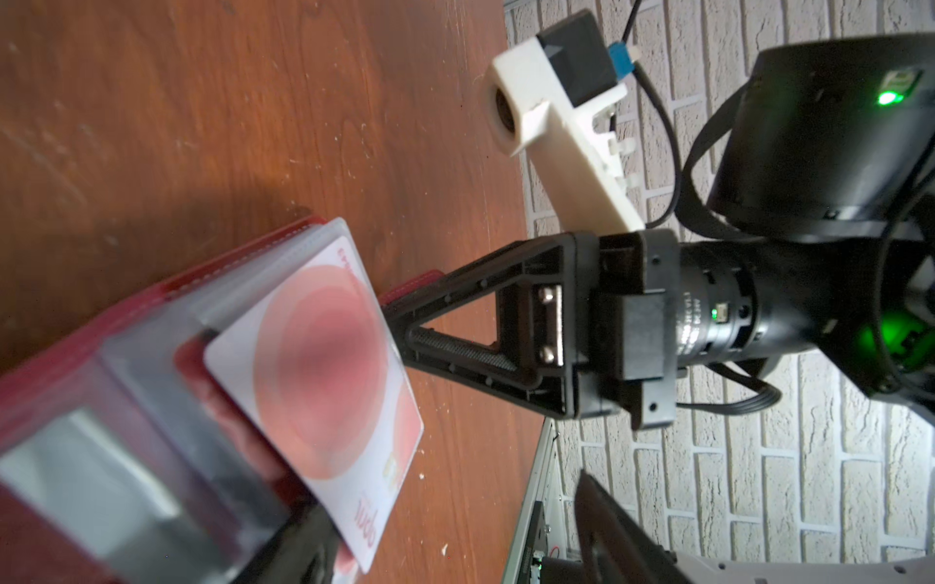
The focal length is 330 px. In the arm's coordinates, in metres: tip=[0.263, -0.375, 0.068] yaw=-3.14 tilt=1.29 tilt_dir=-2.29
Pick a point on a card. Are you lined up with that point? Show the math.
Card: at (319, 331)
Going straight down, the gripper lands at: (380, 486)
Gap right in the picture ≈ -0.031 m
Gap up in the picture ≈ 0.040 m
Picture right, in the arm's axes = (cos(yaw), sin(yaw)) = (cos(-3.14), sin(-3.14)) = (-1.000, -0.002)
Picture up, in the arm's axes = (-sin(yaw), cos(yaw)) = (0.002, -1.000)
Move = gap right × picture right + gap up × picture up = -0.031 × (-1.000, -0.002) + 0.040 × (0.002, -1.000) = (0.031, -0.040) m
New position = tip + move = (0.263, -0.375) + (0.031, -0.040) = (0.294, -0.415) m
Length of the move = √(0.031² + (-0.040)²) = 0.051 m
Lined up (within 0.02 m)? 0.051 ≥ 0.02, so no
